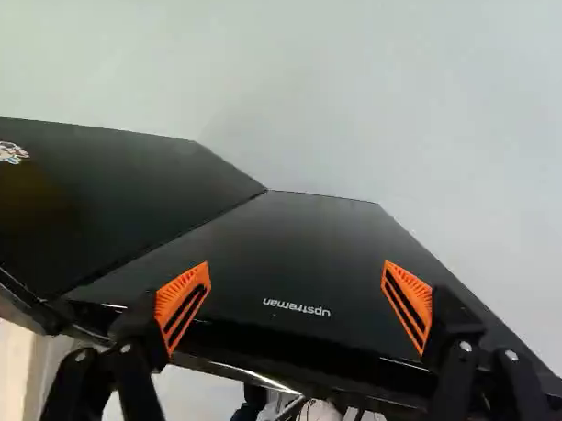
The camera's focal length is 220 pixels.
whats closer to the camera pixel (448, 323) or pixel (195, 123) Pixel (448, 323), by the look of it.
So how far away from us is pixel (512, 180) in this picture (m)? Approximately 0.769m.
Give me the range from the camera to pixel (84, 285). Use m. About 0.234m.
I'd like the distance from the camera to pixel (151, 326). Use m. Its depth is about 0.114m.
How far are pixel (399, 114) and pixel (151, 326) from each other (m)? roughly 0.960m
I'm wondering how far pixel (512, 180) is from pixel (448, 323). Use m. Somewhere around 1.045m.
